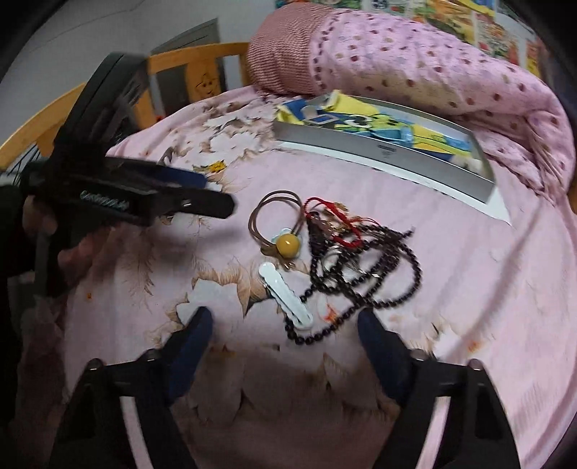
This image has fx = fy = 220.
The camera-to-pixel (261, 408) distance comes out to ten centimetres.
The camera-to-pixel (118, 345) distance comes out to twelve centimetres.
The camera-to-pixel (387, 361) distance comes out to eight centimetres.
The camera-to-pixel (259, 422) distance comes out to nine centimetres.
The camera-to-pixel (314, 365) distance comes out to eleven centimetres.
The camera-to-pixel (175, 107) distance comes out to one hundred sixty centimetres.
